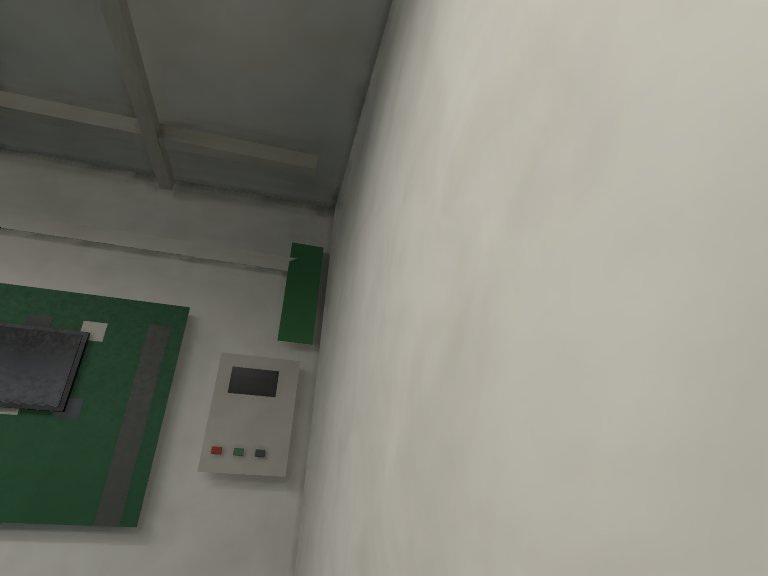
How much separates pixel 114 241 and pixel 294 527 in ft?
8.510

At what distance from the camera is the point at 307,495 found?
3.052 m

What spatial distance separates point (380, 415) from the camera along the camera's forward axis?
1.387m

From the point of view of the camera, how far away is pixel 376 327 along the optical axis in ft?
5.373

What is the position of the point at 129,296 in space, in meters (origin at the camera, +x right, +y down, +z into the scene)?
(-2.004, 0.067, 3.580)

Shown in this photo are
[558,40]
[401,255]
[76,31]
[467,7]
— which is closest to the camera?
[558,40]

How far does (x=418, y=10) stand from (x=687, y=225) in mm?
1680

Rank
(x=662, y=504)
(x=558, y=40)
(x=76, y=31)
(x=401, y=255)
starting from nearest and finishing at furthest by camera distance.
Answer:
(x=662, y=504) → (x=558, y=40) → (x=401, y=255) → (x=76, y=31)

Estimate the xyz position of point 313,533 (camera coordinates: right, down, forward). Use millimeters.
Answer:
(-385, 1340, 2481)

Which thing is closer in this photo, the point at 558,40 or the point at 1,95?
the point at 558,40

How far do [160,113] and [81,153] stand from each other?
101.0cm

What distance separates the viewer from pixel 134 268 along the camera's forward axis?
3675 mm

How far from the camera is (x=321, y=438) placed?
2755 millimetres

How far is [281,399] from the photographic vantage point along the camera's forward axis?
3456 mm

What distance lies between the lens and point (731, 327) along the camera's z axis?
0.345 meters

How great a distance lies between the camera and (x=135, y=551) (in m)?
2.958

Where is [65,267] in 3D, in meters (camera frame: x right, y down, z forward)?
(-2.485, -0.160, 3.546)

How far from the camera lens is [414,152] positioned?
1.456 metres

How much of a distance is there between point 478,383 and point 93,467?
3.218m

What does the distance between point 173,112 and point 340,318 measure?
206.2 centimetres

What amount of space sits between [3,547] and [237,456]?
143.3 centimetres

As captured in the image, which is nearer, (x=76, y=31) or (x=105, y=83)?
(x=76, y=31)

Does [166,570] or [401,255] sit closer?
[401,255]
